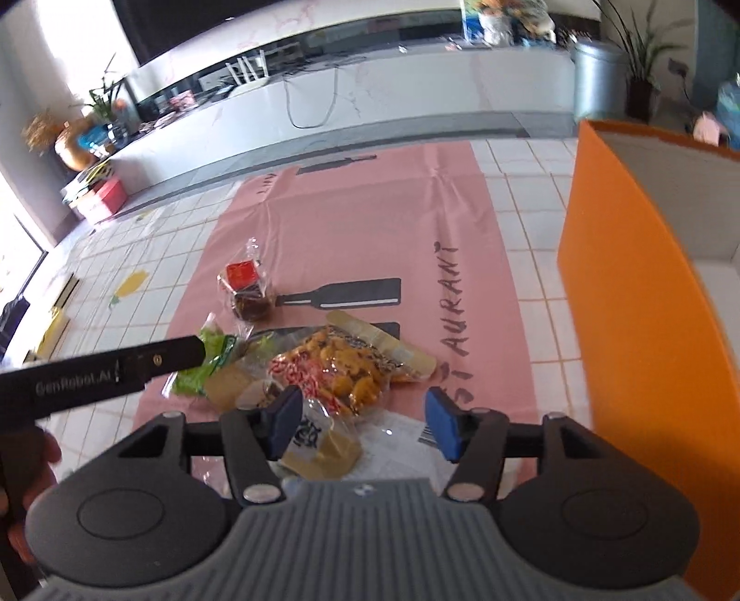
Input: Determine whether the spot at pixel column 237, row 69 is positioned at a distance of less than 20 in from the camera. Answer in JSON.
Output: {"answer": false}
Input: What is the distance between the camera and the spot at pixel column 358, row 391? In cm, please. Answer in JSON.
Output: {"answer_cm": 18.0}
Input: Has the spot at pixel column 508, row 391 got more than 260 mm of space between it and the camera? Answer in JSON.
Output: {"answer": false}
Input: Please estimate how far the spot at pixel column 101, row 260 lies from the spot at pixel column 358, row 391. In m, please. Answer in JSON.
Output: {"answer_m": 0.473}
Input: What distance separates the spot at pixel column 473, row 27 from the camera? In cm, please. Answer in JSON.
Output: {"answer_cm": 113.9}
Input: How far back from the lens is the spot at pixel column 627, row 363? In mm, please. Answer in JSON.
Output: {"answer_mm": 125}
